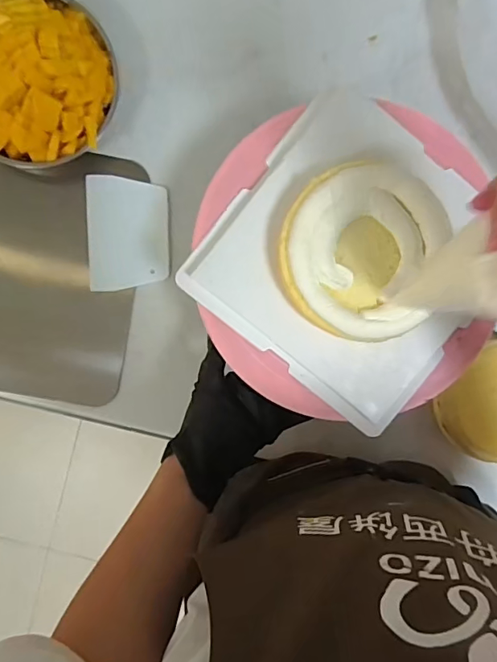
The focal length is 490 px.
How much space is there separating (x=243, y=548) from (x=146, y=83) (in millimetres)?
530

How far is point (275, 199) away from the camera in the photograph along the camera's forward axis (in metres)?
0.436

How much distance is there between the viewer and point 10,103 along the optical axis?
1.764ft

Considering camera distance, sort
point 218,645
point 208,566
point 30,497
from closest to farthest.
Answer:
point 218,645
point 208,566
point 30,497

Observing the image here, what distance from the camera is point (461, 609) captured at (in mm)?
254

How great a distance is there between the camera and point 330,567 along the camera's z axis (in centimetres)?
28.8

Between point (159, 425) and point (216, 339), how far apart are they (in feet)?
0.611

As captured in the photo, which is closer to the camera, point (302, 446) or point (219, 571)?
point (219, 571)

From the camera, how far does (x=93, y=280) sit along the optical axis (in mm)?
591

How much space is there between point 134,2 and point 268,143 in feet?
0.960

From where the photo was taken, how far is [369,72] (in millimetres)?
596

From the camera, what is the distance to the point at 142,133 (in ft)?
1.969

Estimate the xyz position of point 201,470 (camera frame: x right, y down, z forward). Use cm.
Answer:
(-4.3, 13.0, 44.7)

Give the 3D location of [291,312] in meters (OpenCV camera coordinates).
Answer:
(0.040, -0.015, 0.439)

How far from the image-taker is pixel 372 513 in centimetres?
35.0

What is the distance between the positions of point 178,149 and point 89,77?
0.115 meters

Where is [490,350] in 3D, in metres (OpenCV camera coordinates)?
(0.270, 0.022, 0.527)

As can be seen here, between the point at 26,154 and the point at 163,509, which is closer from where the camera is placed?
the point at 163,509

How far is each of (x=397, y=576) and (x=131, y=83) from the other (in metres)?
0.584

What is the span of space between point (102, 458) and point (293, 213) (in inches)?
51.95

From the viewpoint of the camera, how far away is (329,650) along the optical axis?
0.232m

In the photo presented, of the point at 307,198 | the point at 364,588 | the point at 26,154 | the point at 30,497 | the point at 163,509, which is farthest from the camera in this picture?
the point at 30,497

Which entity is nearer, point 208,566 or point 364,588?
point 364,588
